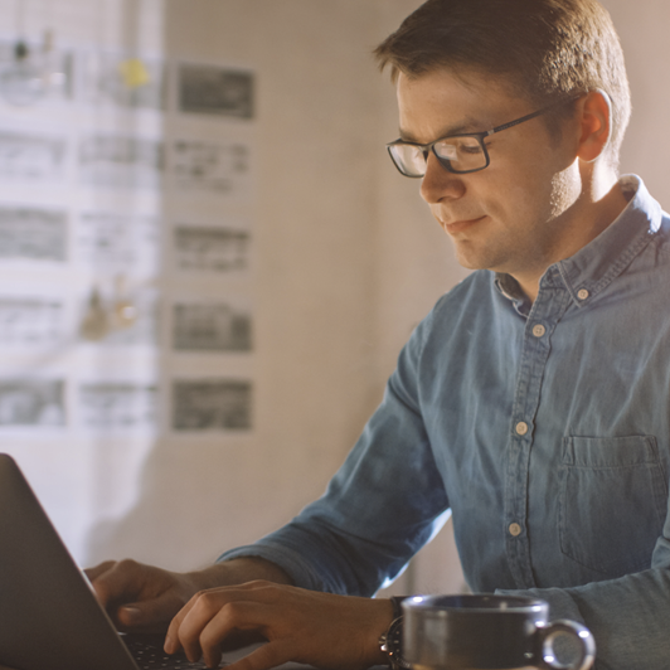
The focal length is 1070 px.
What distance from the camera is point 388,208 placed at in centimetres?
377

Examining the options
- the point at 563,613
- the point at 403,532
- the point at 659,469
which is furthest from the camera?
the point at 403,532

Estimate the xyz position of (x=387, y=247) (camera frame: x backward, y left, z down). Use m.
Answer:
(-3.76, -0.18, -0.31)

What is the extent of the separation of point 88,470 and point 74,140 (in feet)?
3.40

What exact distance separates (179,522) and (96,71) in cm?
146

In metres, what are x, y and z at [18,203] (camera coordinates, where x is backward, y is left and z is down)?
(-3.26, 0.97, -0.40)

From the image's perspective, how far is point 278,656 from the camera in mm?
778

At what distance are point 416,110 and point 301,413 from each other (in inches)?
98.7

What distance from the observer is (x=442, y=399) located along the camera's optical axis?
1.32m

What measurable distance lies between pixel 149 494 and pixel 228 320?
622 mm

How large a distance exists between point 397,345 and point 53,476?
4.02 feet

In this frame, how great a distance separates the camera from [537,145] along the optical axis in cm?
120

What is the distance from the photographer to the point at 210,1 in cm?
356

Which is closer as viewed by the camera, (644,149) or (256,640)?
(256,640)

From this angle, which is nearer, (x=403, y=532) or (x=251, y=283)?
(x=403, y=532)

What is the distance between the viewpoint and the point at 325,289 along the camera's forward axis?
146 inches

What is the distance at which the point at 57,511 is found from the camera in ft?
10.6

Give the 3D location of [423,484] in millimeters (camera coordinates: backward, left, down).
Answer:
(-1348, -112, 188)

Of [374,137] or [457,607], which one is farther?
[374,137]

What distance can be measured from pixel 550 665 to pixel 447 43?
79cm

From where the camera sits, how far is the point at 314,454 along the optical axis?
3.66 meters

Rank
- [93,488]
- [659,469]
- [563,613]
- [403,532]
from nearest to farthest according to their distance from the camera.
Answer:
1. [563,613]
2. [659,469]
3. [403,532]
4. [93,488]

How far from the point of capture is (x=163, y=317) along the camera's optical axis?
3453mm
